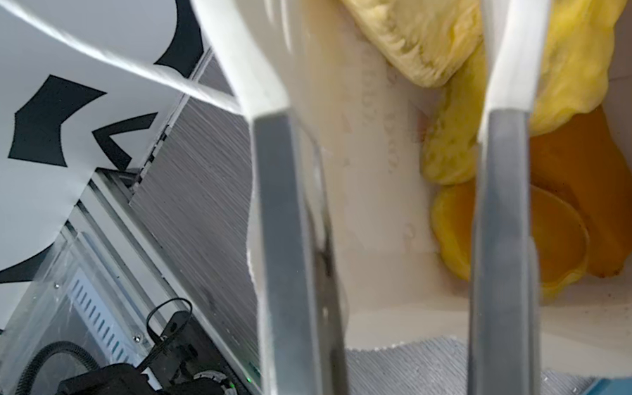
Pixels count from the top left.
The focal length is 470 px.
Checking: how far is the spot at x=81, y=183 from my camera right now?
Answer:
0.661 metres.
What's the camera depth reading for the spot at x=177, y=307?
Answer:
0.552 metres.
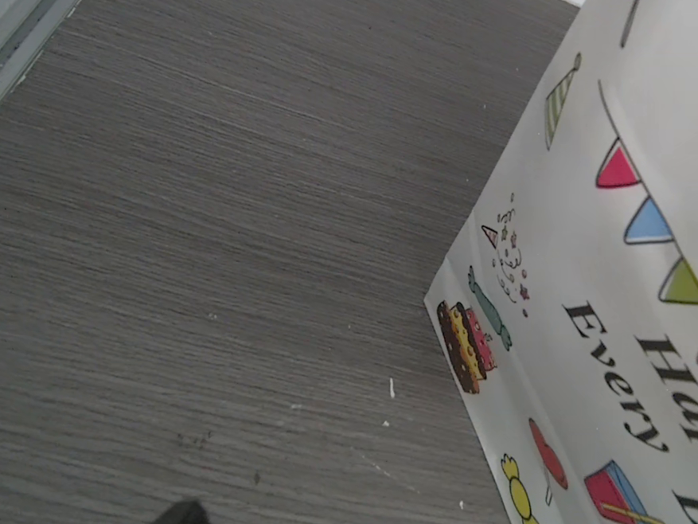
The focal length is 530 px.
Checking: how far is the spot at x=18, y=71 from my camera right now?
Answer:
0.356 metres.
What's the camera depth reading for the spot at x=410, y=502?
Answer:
0.277 metres.
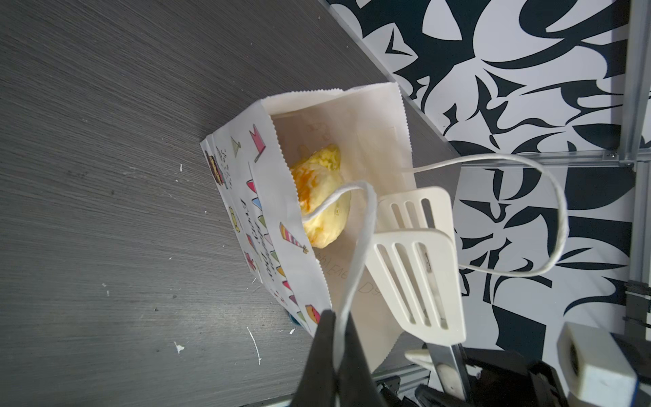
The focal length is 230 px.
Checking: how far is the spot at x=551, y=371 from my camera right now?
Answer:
0.178 metres.
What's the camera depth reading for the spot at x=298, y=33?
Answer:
0.425 metres.
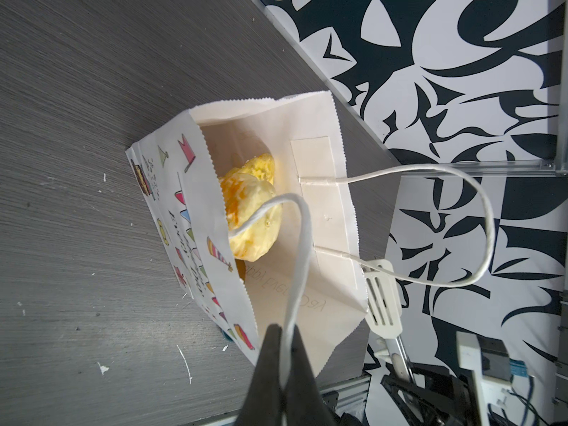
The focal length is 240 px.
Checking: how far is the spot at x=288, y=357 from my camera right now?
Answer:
0.075 metres.
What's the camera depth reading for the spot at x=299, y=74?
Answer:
0.530 metres.
